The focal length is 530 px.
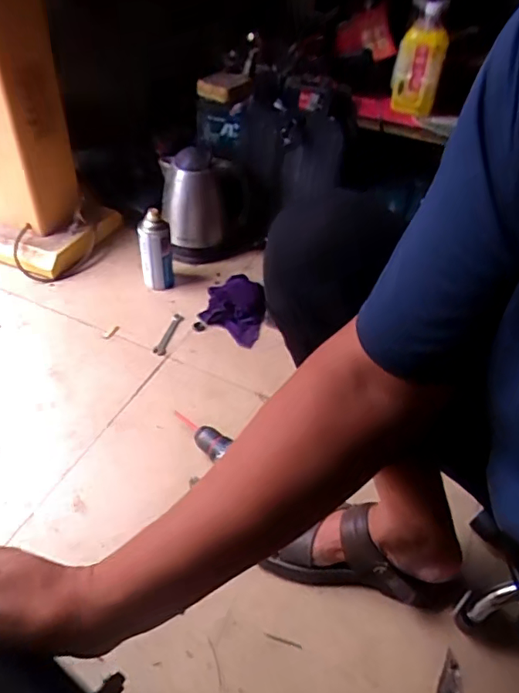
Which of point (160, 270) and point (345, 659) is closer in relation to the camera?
point (345, 659)

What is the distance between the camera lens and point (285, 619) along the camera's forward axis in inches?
27.56

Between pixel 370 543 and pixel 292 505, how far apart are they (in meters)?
0.375

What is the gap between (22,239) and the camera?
46.72 inches

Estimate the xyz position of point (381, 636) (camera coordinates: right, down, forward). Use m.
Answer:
(0.159, 0.378, 0.696)

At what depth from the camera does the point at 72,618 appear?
0.329 m

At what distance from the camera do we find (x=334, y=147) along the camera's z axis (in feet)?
3.982

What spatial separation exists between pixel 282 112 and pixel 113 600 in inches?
43.14

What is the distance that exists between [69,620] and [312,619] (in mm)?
460

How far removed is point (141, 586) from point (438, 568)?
46.7cm

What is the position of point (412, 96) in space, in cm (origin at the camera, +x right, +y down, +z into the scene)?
(36.0, -59.0, 125.6)

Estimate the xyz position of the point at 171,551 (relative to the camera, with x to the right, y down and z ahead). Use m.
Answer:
(-0.059, 0.136, 0.354)

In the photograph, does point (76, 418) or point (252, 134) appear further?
point (252, 134)

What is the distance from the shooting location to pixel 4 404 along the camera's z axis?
3.028ft

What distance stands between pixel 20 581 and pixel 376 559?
48.9 cm

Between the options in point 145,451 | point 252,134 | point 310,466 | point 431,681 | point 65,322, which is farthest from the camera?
point 252,134

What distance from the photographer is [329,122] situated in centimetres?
121.7

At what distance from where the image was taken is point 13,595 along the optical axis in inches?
12.86

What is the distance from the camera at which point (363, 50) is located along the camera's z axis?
4.760 feet

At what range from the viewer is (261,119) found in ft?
3.970

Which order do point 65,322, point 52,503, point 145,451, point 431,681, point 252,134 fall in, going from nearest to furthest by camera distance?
point 431,681 < point 52,503 < point 145,451 < point 65,322 < point 252,134

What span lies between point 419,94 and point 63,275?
923 millimetres
